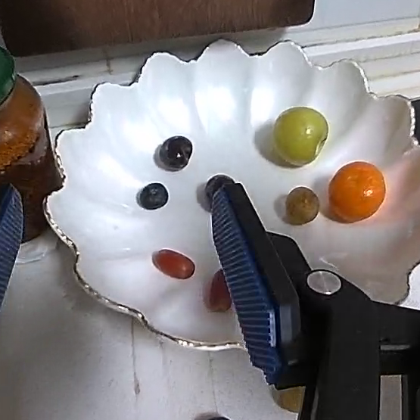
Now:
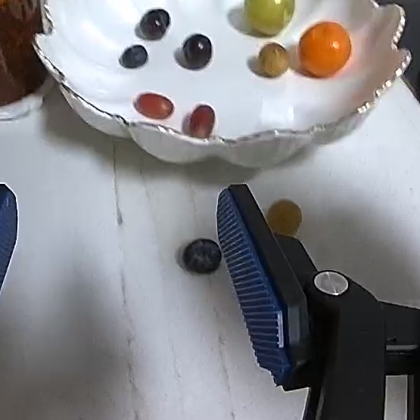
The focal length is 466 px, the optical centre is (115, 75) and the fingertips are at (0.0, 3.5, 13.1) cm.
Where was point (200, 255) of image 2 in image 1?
out of view
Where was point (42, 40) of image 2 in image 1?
[53, 200]
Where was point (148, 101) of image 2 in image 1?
[168, 260]
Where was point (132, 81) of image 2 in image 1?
[151, 228]
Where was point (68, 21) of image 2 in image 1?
[81, 164]
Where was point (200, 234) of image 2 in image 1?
[216, 410]
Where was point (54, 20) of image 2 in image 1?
[65, 169]
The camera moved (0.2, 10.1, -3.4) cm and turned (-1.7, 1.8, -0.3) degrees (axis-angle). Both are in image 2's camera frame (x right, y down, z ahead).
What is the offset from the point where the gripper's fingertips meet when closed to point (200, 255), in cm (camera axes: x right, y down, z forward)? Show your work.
Same point in image 1: out of view, so can't triangulate
Estimated depth ≈ 24.6 cm
Right of the camera ≈ 4.8 cm
Down from the camera ≈ 10.2 cm
From the fingertips = (right, down, depth) - fingertips = (4.8, 10.2, 24.6) - (0.0, 3.5, 13.1) = (4.8, 6.7, 11.5) cm
Is that point where the fingertips would close? no
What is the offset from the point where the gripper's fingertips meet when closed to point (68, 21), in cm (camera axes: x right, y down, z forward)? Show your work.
Same point in image 1: (81, 164)
Lens distortion: small
With the camera's turn undone = (81, 164) rotated by (1.7, -1.8, 0.3) degrees = (66, 150)
Disparity in y = 150 - 21 = 129 px
Pixels from centre = 150 - 75 = 75 px
Depth = (focal length × move down - pixels from centre × move ahead) / disparity = (466 × 10.1 - 75 × (-3.4)) / 129 = (4706.6 - (-255)) / 129 = 4961.6 / 129 = 38.5 cm
Right of the camera = (x - centre x) × depth / focal length = (68 - 115) × 38.5 / 466 = -3.9 cm
Down from the camera = (y - centre y) × depth / focal length = (21 - 75) × 38.5 / 466 = -4.5 cm
From the fingertips = (right, down, depth) - fingertips = (-3.9, -4.5, 38.5) - (0.0, 3.5, 13.1) = (-3.9, -8.0, 25.4) cm
Is that point where the fingertips would close? no
